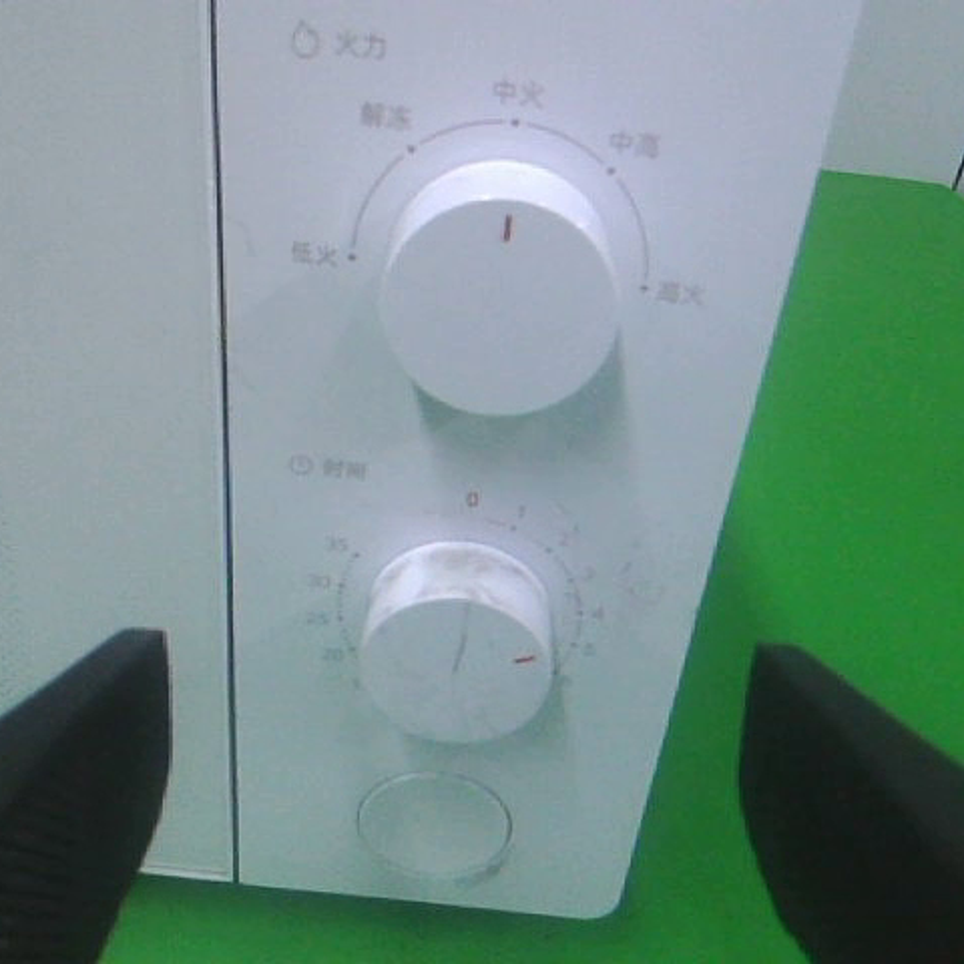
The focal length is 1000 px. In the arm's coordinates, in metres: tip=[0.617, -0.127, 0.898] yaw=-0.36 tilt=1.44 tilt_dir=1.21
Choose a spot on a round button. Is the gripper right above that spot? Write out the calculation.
Round button: at (430, 826)
Spot straight below the gripper: below the image
Gap right in the image ≈ -0.001 m
Gap up in the image ≈ 0.069 m
Image right, in the arm's axes = (cos(yaw), sin(yaw)) = (cos(-0.36), sin(-0.36)) = (0.936, -0.352)
Image up, in the arm's axes = (-sin(yaw), cos(yaw)) = (0.352, 0.936)
Move = gap right · image right + gap up · image up = -0.001 · (0.936, -0.352) + 0.069 · (0.352, 0.936) = (0.023, 0.065) m
New position = tip + move = (0.617, -0.127) + (0.023, 0.065) = (0.640, -0.062) m
Distance to move = √(0.023² + 0.065²) = 0.069 m
Lined up (within 0.02 m)? 0.069 ≥ 0.02, so no
